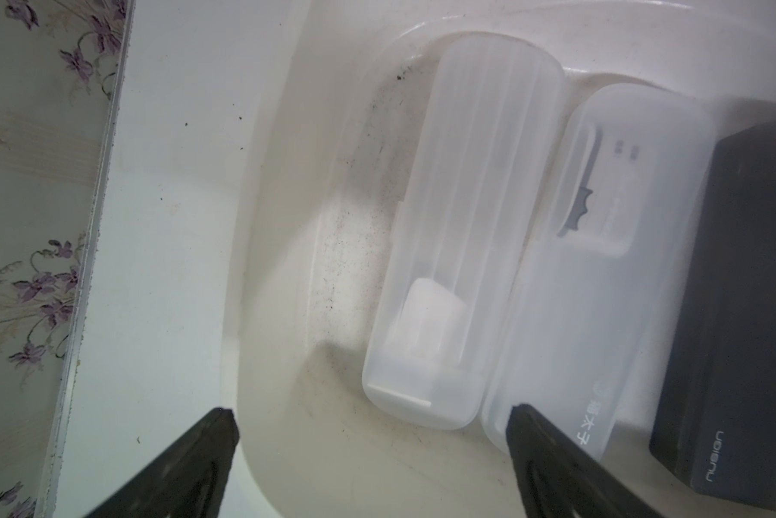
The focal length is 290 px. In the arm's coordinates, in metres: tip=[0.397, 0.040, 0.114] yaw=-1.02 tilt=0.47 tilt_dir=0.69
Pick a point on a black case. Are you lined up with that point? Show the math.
Black case: at (706, 421)
Going straight down, the gripper lands at: (385, 333)
Error right in the picture ≈ 0.184 m
Error up in the picture ≈ -0.040 m
Picture right, in the arm's axes = (cos(yaw), sin(yaw)) = (cos(-1.02), sin(-1.02)) = (0.523, -0.852)
Picture up, in the arm's axes = (-sin(yaw), cos(yaw)) = (0.852, 0.523)
Move = error right × picture right + error up × picture up = 0.184 × (0.523, -0.852) + (-0.040) × (0.852, 0.523) = (0.062, -0.178) m
New position = tip + move = (0.397, 0.040) + (0.062, -0.178) = (0.459, -0.138) m
Length of the move = √(0.062² + (-0.178)²) = 0.188 m
Lined up (within 0.02 m)? 0.188 ≥ 0.02, so no
